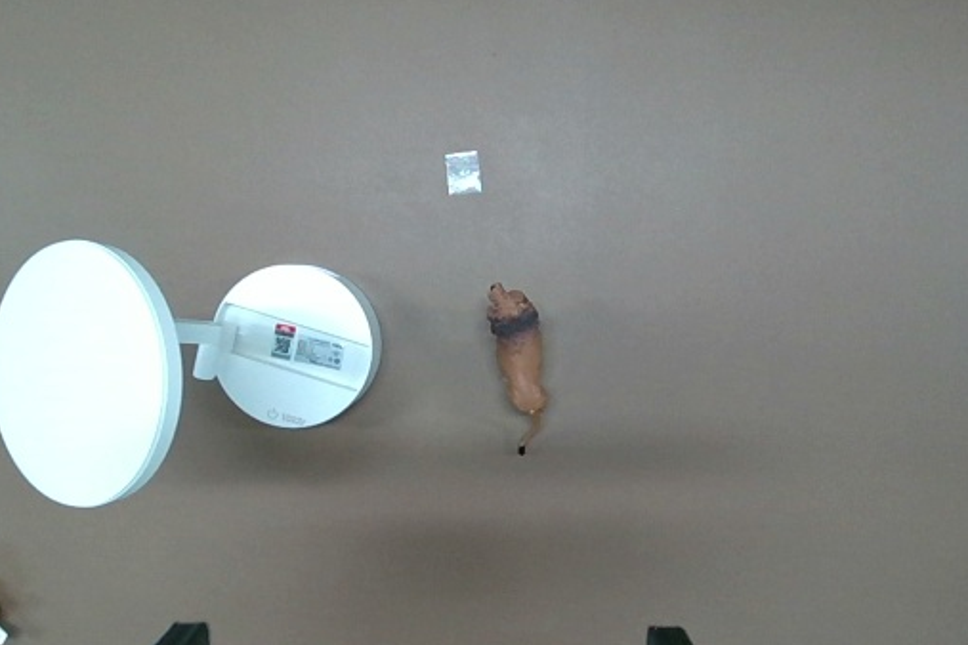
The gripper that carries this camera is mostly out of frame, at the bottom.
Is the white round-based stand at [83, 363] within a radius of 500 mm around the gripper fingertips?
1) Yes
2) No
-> 1)
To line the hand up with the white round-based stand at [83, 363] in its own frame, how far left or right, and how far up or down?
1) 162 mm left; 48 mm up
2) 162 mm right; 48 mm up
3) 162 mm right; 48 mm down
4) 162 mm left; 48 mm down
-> 1)
